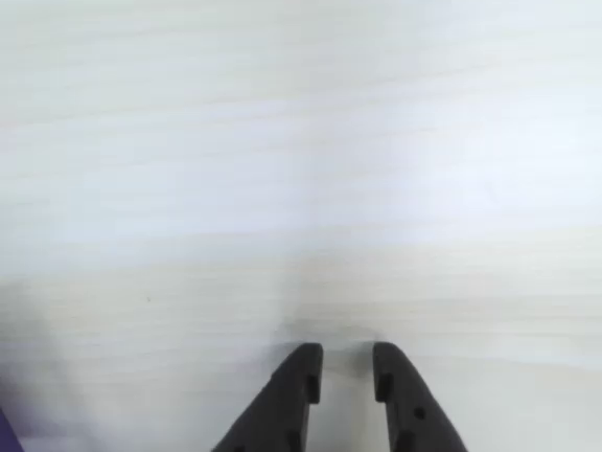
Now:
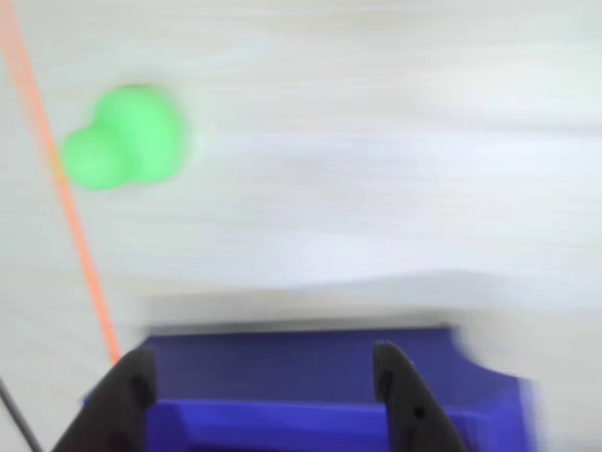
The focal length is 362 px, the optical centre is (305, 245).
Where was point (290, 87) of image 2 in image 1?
out of view
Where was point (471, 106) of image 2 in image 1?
out of view
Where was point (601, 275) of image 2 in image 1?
[199, 152]
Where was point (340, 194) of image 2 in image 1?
out of view
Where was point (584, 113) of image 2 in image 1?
out of view
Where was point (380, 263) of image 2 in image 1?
out of view
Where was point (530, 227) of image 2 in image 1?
[79, 89]
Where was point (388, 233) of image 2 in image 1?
out of view
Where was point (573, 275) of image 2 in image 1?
[160, 161]
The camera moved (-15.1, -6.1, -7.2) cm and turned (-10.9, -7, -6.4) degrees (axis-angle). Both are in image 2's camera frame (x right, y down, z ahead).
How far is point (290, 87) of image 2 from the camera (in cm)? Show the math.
Same point in image 1: out of view, so can't triangulate
Estimated depth ≈ 18.0 cm
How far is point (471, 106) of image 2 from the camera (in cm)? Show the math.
Same point in image 1: out of view, so can't triangulate
Estimated depth ≈ 16.1 cm
